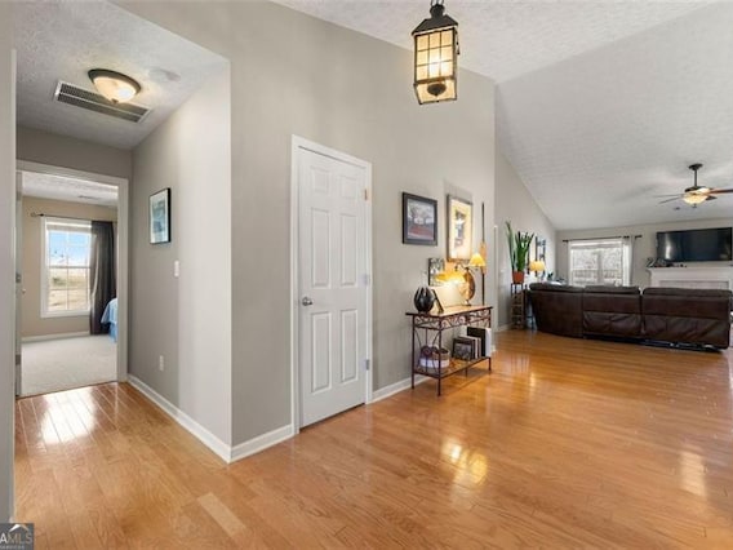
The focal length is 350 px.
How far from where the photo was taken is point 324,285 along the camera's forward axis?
2.68 m

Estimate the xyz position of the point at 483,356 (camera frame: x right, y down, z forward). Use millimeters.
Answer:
(1279, 898, 3865)

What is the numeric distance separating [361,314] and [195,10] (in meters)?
2.26

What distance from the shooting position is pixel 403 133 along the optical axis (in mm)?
3348

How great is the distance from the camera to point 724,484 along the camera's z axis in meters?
1.83

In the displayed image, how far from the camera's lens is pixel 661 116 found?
16.5 feet

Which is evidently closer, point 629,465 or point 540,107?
point 629,465

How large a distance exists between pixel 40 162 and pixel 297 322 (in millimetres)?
2838

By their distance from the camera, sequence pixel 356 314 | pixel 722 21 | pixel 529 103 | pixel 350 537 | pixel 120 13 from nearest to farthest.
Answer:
pixel 350 537
pixel 120 13
pixel 356 314
pixel 722 21
pixel 529 103

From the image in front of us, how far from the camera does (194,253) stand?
8.15ft

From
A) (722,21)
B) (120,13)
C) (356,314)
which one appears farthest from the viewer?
(722,21)

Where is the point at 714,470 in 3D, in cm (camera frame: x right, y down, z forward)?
(193, 109, 196)

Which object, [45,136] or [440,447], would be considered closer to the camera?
[440,447]

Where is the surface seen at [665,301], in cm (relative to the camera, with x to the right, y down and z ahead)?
(408, 36, 482)

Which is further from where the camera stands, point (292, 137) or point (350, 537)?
point (292, 137)

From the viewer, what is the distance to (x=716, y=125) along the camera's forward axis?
5.04 metres

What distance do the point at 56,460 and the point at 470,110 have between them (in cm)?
490

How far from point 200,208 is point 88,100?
1.28m

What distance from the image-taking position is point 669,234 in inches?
326

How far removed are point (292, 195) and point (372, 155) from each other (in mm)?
968

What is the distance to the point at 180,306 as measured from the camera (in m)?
2.68

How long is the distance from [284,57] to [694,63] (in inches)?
194

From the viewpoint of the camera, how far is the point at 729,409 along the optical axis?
278cm
